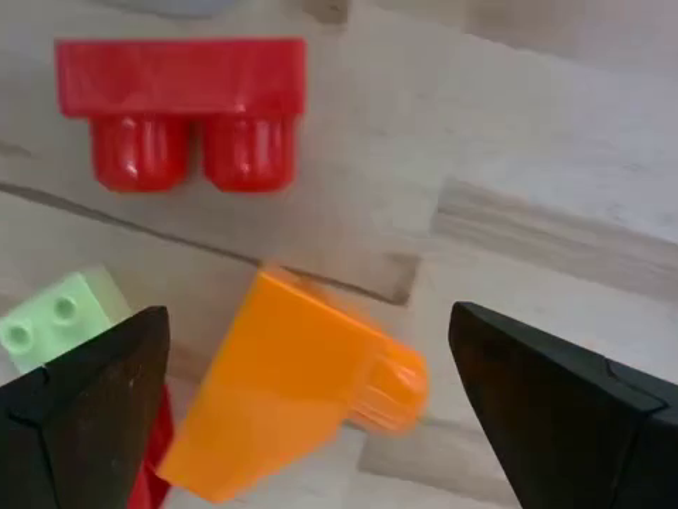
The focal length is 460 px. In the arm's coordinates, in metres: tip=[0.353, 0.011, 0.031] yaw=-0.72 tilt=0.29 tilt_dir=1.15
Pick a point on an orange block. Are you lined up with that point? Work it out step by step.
Orange block: pixel (293, 375)
Spot straight below the gripper: (323, 322)
Error right in the image ≈ -0.007 m
Error up in the image ≈ -0.014 m
Image right, in the arm's axes = (cos(yaw), sin(yaw)) = (cos(-0.72), sin(-0.72)) = (0.752, -0.659)
Image up, in the arm's axes = (-sin(yaw), cos(yaw)) = (0.659, 0.752)
Move = error right · image right + error up · image up = -0.007 · (0.752, -0.659) + (-0.014) · (0.659, 0.752) = (-0.014, -0.006) m
New position = tip + move = (0.353, 0.011) + (-0.014, -0.006) = (0.339, 0.005) m
Length of the move = √((-0.014)² + (-0.006)²) = 0.015 m
Lined up (within 0.02 m)? 0.015 < 0.02, so yes
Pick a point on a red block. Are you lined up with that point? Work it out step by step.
Red block: pixel (181, 106)
Spot straight below the gripper: (323, 322)
Error right in the image ≈ -0.036 m
Error up in the image ≈ 0.055 m
Image right, in the arm's axes = (cos(yaw), sin(yaw)) = (cos(-0.72), sin(-0.72)) = (0.752, -0.659)
Image up, in the arm's axes = (-sin(yaw), cos(yaw)) = (0.659, 0.752)
Move = error right · image right + error up · image up = -0.036 · (0.752, -0.659) + 0.055 · (0.659, 0.752) = (0.009, 0.065) m
New position = tip + move = (0.353, 0.011) + (0.009, 0.065) = (0.362, 0.076) m
Length of the move = √(0.009² + 0.065²) = 0.066 m
Lined up (within 0.02 m)? 0.066 ≥ 0.02, so no
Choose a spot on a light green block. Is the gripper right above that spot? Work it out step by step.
Light green block: pixel (62, 323)
Spot straight below the gripper: (323, 322)
Error right in the image ≈ -0.074 m
Error up in the image ≈ -0.004 m
Image right, in the arm's axes = (cos(yaw), sin(yaw)) = (cos(-0.72), sin(-0.72)) = (0.752, -0.659)
Image up, in the arm's axes = (-sin(yaw), cos(yaw)) = (0.659, 0.752)
Move = error right · image right + error up · image up = -0.074 · (0.752, -0.659) + (-0.004) · (0.659, 0.752) = (-0.058, 0.046) m
New position = tip + move = (0.353, 0.011) + (-0.058, 0.046) = (0.295, 0.057) m
Length of the move = √((-0.058)² + 0.046²) = 0.074 m
Lined up (within 0.02 m)? 0.074 ≥ 0.02, so no
